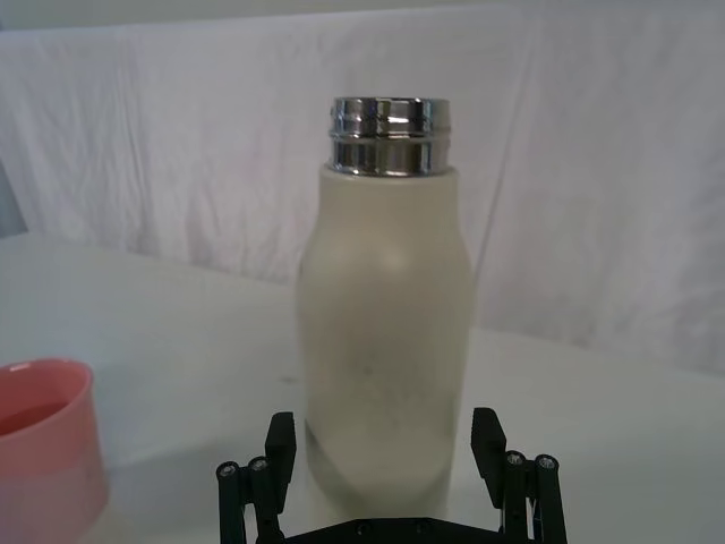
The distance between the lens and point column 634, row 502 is 11 in.
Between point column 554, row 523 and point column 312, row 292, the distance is 4 in.
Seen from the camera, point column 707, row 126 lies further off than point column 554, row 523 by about 10 in.
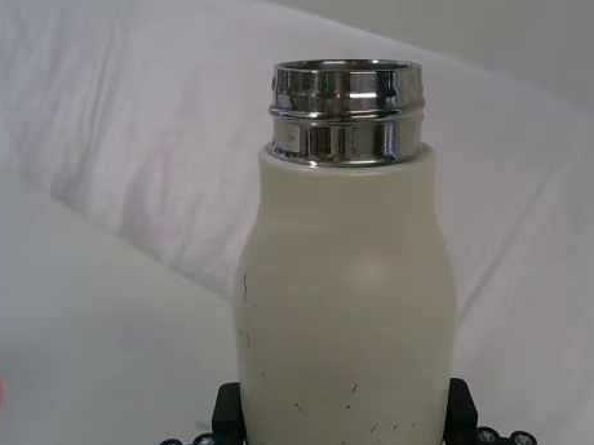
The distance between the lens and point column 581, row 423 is 18 in.
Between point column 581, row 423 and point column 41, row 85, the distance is 31 in.
